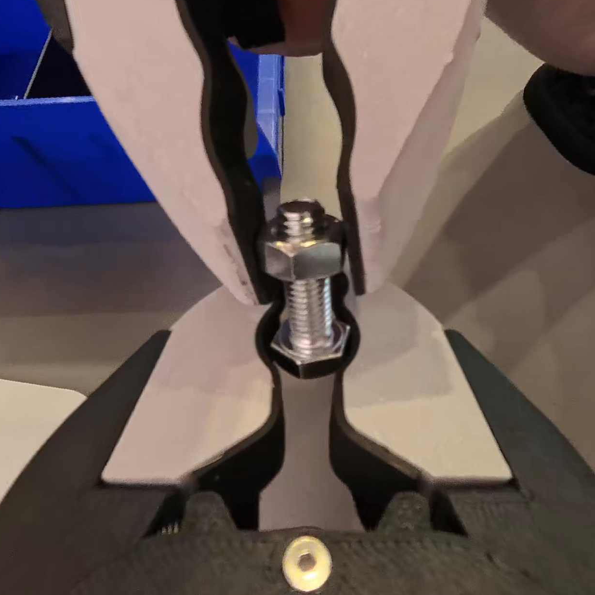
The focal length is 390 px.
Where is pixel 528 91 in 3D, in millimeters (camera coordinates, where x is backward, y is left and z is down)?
(-307, -189, -167)

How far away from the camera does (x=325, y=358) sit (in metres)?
0.087

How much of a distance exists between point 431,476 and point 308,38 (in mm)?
114

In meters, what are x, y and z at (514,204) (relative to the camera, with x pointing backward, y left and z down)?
(-0.276, -0.159, -0.067)

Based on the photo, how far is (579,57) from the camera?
0.237 meters

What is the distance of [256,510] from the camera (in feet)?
0.695

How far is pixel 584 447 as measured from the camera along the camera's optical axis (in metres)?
0.211

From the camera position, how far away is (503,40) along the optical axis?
34.7cm

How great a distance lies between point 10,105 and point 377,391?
239 mm

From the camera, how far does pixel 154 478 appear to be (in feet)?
0.208

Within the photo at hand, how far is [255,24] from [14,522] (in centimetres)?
10.9

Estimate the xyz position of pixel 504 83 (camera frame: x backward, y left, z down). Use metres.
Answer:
(-0.325, -0.179, -0.184)

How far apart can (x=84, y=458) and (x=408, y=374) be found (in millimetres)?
62

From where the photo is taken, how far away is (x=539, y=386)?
22.6 centimetres

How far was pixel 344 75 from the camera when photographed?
0.061m

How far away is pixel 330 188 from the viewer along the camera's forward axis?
29.5 cm
